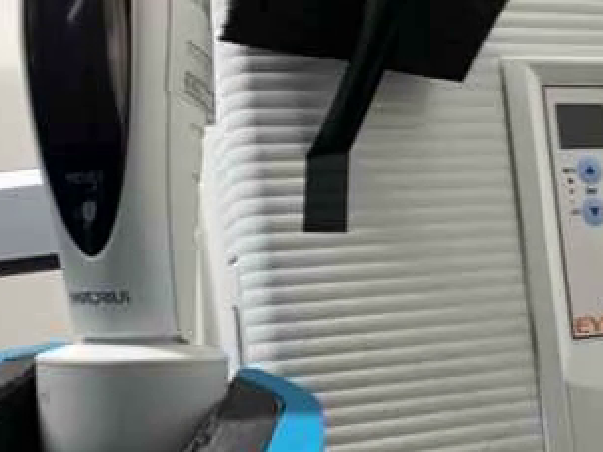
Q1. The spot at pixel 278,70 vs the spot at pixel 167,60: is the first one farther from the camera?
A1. Yep

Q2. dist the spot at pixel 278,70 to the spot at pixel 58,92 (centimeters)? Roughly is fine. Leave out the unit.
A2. 26

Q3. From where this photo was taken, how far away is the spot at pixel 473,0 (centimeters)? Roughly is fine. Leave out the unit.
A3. 33

